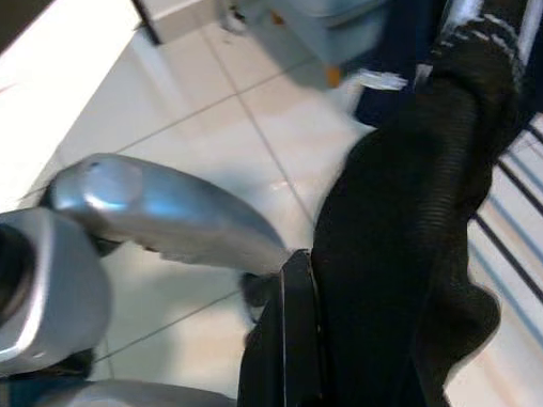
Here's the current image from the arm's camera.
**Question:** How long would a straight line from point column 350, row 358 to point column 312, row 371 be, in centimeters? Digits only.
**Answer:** 0.6

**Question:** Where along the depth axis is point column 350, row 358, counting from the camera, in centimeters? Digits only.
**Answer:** 6.7

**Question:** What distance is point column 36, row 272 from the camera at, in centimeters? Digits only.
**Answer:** 26.3

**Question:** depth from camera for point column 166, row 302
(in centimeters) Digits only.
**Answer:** 90.5

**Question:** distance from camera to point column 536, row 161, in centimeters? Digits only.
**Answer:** 93.8

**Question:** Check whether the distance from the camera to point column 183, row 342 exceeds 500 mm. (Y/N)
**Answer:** Y.

